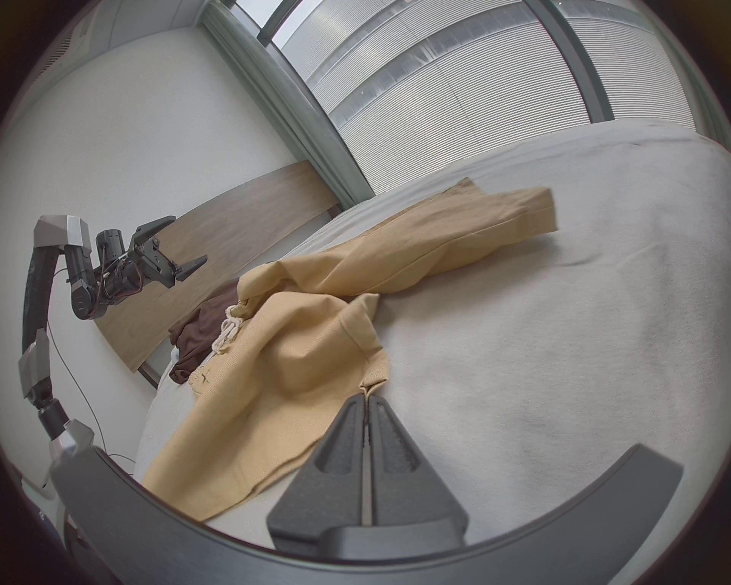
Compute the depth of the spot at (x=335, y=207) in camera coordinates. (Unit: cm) 132.9
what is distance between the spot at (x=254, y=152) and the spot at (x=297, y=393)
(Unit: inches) 58.4
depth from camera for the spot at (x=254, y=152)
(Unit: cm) 100.3
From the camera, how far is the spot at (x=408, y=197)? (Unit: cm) 47.6
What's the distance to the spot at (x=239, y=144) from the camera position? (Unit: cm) 93.1
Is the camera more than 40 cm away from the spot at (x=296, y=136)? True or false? True.
